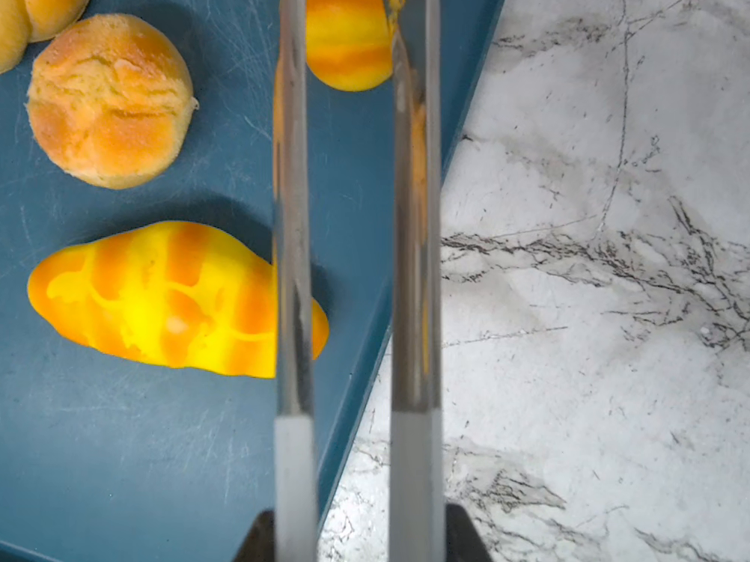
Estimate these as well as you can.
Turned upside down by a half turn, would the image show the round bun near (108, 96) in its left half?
no
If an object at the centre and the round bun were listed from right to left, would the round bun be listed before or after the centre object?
after
